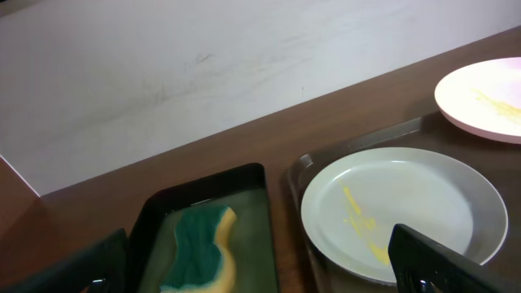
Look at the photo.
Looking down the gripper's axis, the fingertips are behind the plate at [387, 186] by 0.19 metres.
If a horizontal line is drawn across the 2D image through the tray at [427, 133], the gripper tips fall below it.
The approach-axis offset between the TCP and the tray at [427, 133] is 0.28 metres.
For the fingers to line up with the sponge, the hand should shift 0.06 metres left.
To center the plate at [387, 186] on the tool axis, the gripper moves 0.15 metres right and 0.11 metres down.
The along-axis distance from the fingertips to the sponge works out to 0.11 metres.
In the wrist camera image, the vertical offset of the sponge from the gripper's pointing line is 0.15 metres down.
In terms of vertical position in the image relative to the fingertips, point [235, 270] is further down.
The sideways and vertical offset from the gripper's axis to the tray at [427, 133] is 0.24 metres right and 0.08 metres down.
